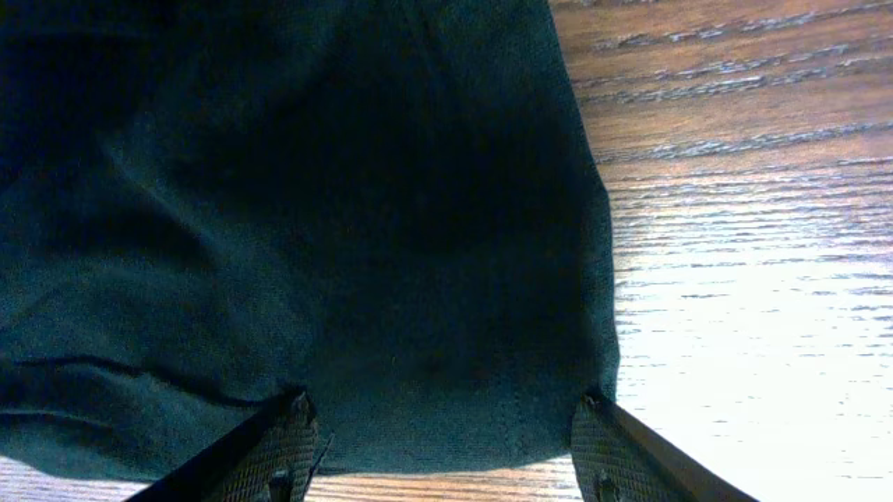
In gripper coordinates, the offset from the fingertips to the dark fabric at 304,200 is 3 centimetres to the left, 4 centimetres up and 2 centimetres forward.
